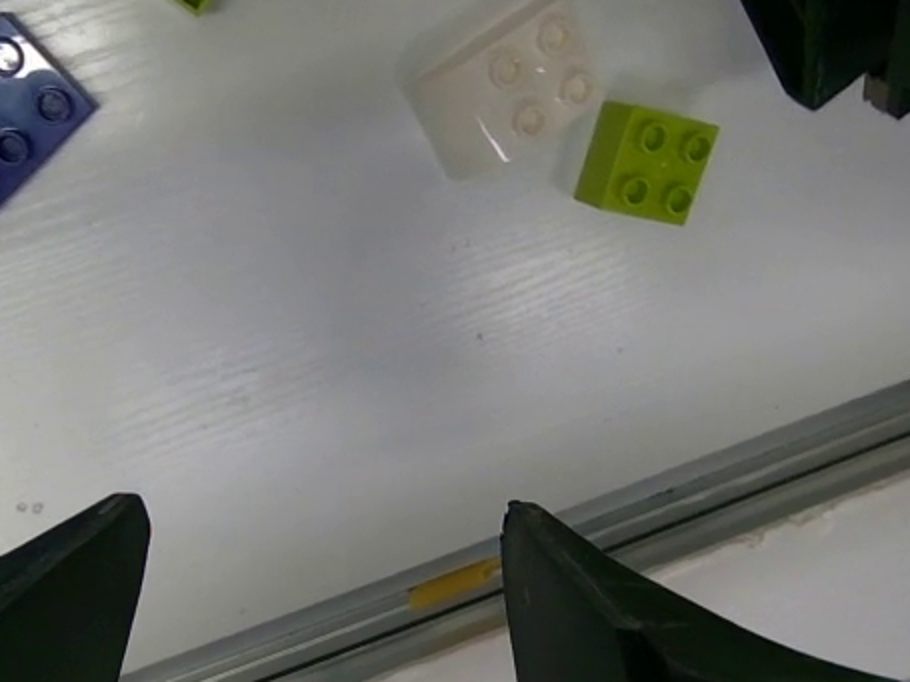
Query: From the fingertips, how far forward (along the gripper axis) is the lime green lego at (651,155)?
1: 7.0 centimetres 2: 3.7 centimetres 3: 13.4 centimetres 4: 1.9 centimetres
Result: 3
Query: To center the gripper on the lime green lego at (651,155), go left or right?
1: left 2: right
Result: 2
